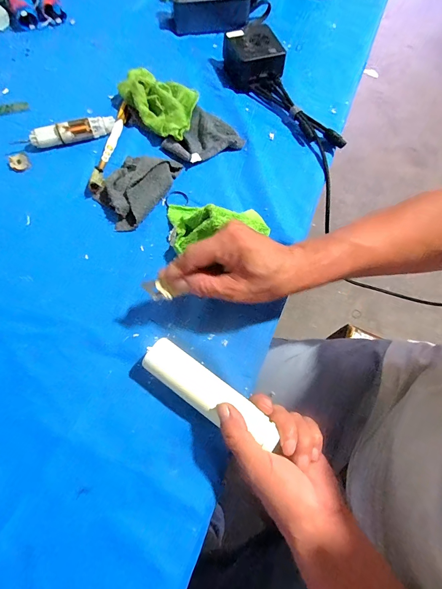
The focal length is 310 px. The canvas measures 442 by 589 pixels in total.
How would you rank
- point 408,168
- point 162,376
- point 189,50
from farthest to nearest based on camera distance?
point 408,168 → point 189,50 → point 162,376

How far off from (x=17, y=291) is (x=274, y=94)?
17.32 inches

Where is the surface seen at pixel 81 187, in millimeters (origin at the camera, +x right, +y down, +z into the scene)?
(-181, -139, 397)

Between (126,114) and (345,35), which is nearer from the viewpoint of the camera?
(126,114)

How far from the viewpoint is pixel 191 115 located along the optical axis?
43.6 centimetres

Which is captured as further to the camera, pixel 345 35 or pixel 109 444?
pixel 345 35

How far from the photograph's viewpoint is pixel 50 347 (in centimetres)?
32.3

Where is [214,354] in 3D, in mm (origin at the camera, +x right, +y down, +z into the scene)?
(-7, 62, 325)

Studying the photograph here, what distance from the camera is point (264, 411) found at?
28.8cm

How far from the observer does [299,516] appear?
23.9cm

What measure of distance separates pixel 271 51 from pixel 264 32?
43mm

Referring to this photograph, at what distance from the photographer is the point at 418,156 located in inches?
47.47

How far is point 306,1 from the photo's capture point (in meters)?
0.56

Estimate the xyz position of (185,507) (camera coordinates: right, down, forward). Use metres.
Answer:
(-0.032, 0.190, 0.277)

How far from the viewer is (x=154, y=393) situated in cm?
31.1

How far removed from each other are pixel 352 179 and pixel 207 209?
1.09 meters

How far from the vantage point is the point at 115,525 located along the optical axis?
27.2cm

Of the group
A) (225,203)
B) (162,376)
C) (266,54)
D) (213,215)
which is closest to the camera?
(162,376)

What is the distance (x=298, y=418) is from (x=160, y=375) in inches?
5.37

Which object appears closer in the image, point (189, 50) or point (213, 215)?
point (213, 215)

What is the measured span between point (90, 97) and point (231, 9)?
0.28 meters

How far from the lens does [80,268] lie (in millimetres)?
356

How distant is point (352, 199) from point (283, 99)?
88.8 centimetres
